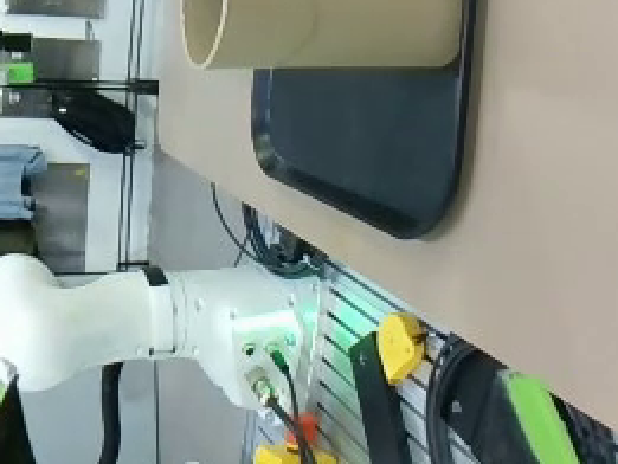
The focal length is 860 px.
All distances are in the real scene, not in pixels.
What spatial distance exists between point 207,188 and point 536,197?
3133 mm

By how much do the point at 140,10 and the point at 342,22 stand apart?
385.2 cm

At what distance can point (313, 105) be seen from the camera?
698mm

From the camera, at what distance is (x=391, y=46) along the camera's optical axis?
1.586 feet

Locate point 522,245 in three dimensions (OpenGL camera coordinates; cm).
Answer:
(11.7, -0.8, -46.2)

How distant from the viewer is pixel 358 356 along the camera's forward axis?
905 mm

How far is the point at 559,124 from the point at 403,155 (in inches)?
6.14

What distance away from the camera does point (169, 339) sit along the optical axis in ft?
3.380

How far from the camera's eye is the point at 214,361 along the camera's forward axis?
3.445 feet

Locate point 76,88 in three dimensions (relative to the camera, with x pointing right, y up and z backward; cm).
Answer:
(-113.3, 69.4, -403.2)

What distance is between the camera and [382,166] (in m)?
0.597

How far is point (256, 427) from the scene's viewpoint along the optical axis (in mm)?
1224

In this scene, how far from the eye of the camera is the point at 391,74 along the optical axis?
1.900 ft

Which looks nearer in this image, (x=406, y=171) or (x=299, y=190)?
(x=406, y=171)

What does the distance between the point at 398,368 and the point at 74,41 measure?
3573 mm

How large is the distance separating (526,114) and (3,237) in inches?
147.73

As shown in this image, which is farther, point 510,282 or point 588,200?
point 510,282

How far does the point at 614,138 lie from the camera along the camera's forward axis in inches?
15.53

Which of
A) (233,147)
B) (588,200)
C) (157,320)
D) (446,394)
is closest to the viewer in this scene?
(588,200)

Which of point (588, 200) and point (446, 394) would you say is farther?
point (446, 394)

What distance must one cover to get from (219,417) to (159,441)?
104.9 cm

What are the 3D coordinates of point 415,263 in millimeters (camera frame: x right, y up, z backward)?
(70, -22, -562)

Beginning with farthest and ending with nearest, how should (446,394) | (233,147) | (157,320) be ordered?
1. (157,320)
2. (233,147)
3. (446,394)
